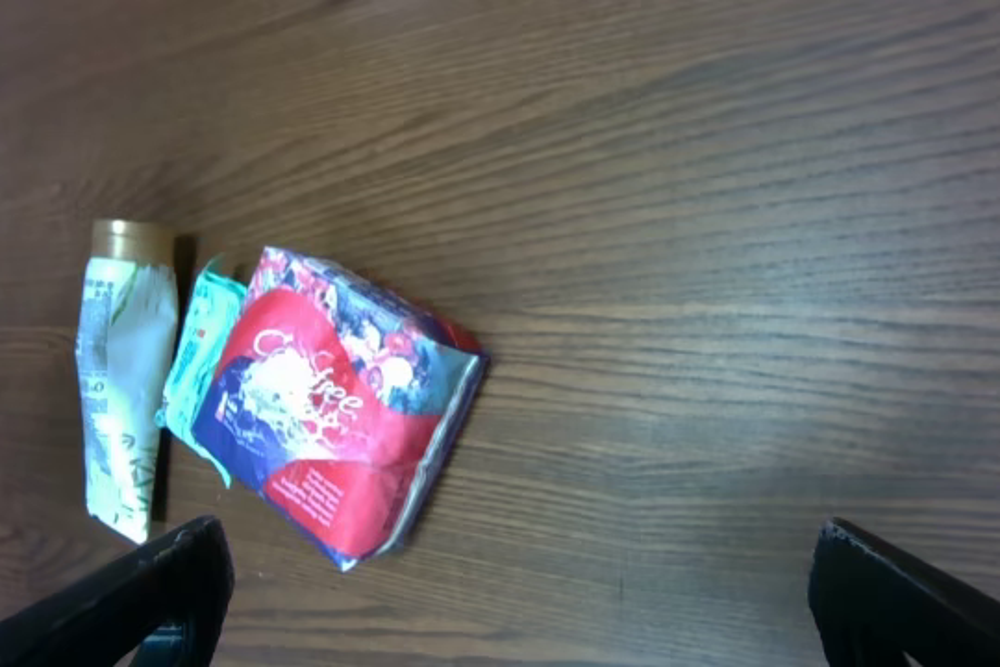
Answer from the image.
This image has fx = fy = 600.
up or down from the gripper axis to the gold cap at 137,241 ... down
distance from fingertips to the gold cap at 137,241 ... 389 millimeters
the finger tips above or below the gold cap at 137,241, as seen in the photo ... below
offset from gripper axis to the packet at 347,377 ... left 82 millimeters and down 68 millimeters
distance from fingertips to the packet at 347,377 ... 207 millimeters
